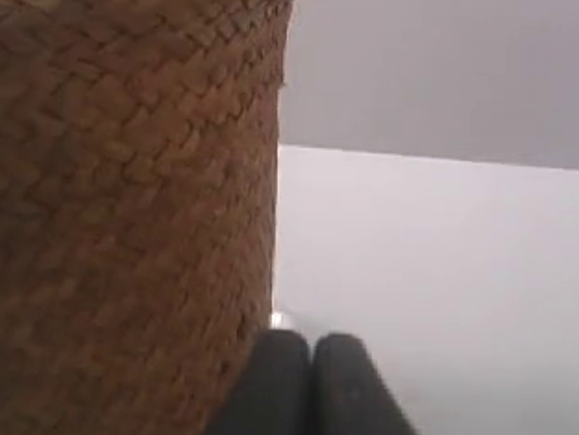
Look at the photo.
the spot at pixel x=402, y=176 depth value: 70.7 cm
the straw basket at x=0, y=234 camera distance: 23.2 cm
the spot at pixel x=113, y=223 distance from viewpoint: 24.7 cm
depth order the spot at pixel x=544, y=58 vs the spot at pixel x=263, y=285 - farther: The spot at pixel x=544, y=58
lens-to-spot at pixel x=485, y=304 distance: 53.8 cm
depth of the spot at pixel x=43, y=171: 22.6 cm
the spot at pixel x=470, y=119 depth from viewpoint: 124.2 cm
